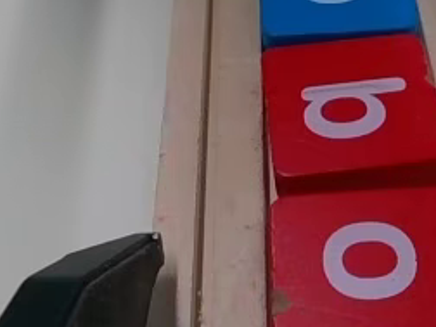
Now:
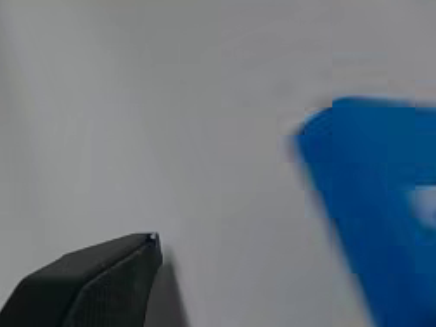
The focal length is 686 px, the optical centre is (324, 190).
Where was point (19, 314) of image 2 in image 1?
on the gripper
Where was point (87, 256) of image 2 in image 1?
on the gripper
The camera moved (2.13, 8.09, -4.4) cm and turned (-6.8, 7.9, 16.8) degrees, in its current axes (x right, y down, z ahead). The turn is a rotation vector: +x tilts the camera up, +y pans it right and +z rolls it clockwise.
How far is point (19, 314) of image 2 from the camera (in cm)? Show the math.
Same point in image 1: it moves with the camera, so can't triangulate
Depth by eye ≈ 6.9 cm
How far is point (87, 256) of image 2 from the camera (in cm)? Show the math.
Same point in image 1: it moves with the camera, so can't triangulate
Depth by eye ≈ 8.5 cm
